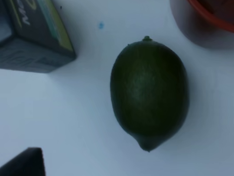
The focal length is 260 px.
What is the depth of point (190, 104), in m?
0.230
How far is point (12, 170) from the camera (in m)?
0.094
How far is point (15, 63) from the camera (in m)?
0.172
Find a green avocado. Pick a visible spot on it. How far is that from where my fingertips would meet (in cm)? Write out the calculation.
Where the fingertips would meet: at (145, 159), depth ≈ 12.0 cm
Green avocado: at (148, 93), depth ≈ 17.5 cm
Ahead = object depth - fingertip depth = 17.5 - 12.0 = 5.5 cm
Right of the fingertips ≈ 0.4 cm
Down from the fingertips ≈ -3.0 cm
Distance = √(ahead² + right² + down²) = √(5.5² + 0.4² + (-3.0)²) = 6.3 cm
